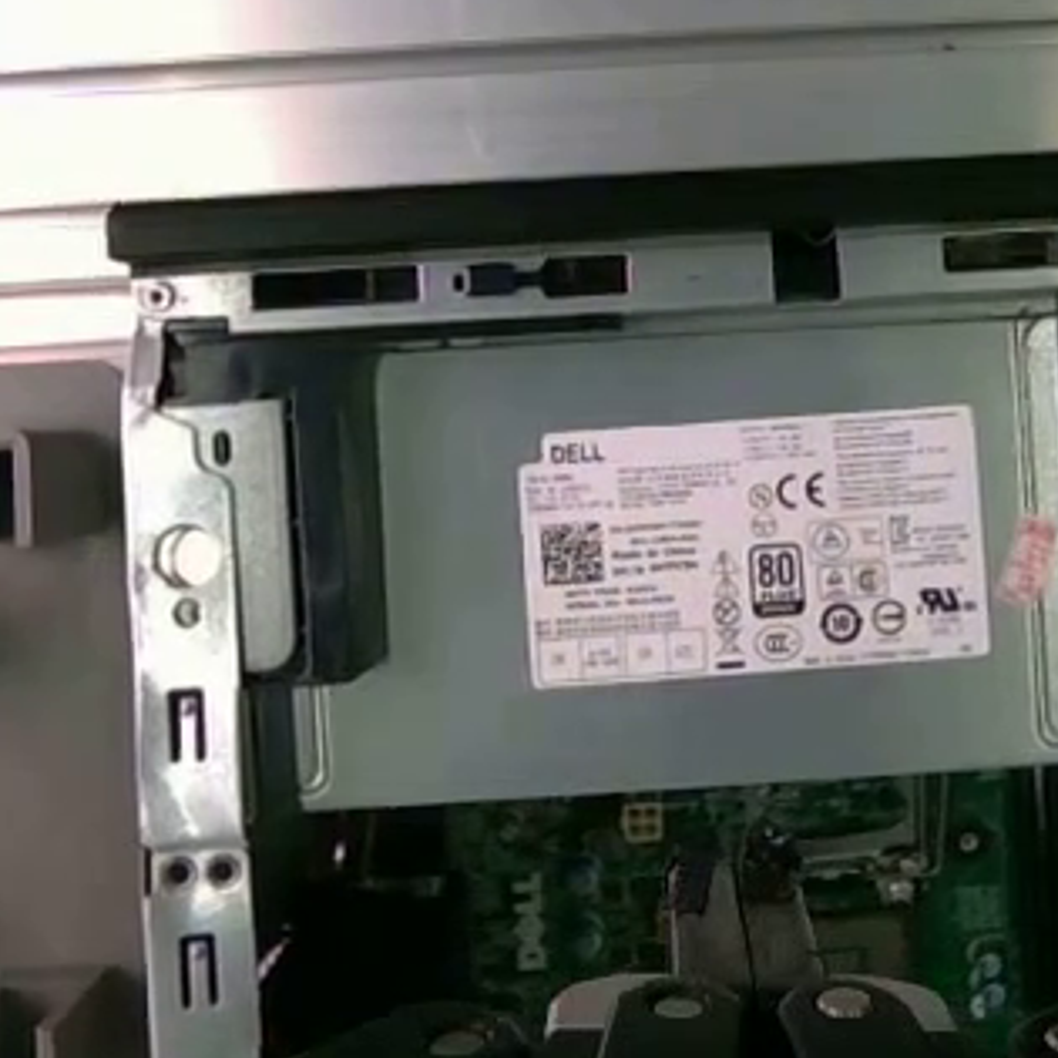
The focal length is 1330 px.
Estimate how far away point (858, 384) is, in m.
0.225
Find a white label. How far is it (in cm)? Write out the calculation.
Pixel: (774, 542)
Edge pixels: (527, 563), (979, 532)
Span in pixels = sqrt((979 - 527)^2 + (563 - 532)^2) = 453 px
Actual span ≈ 7.6 cm
Distance from the camera = focal length * actual span / span in pixels = 1330 * 7.6 / 453 = 22.3 cm
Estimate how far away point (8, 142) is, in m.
0.382
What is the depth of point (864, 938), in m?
0.361
